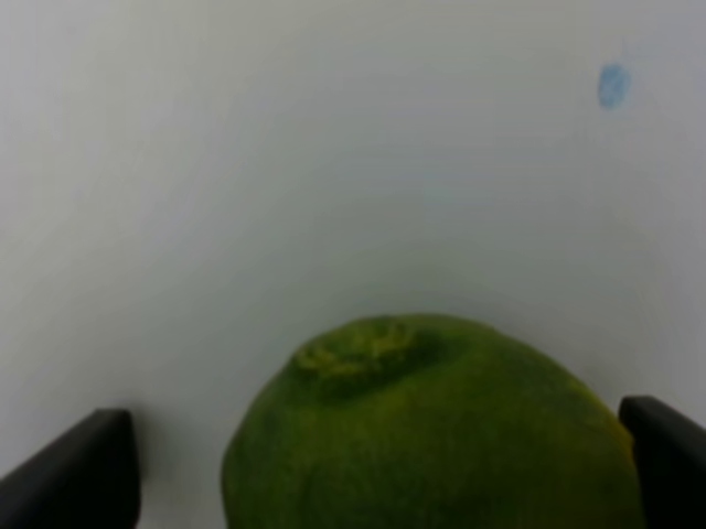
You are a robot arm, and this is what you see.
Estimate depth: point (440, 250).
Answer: 13.6 centimeters or so.
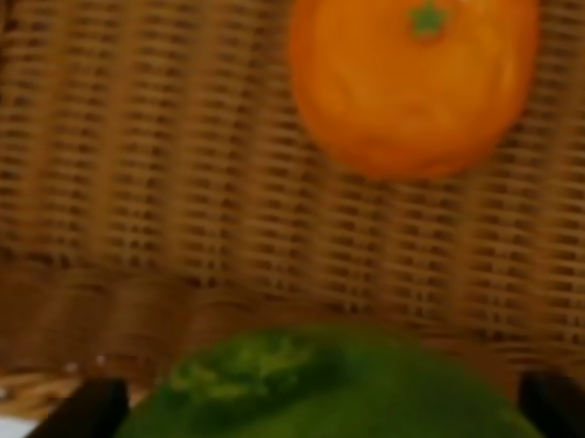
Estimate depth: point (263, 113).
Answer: 26.6 centimeters or so.
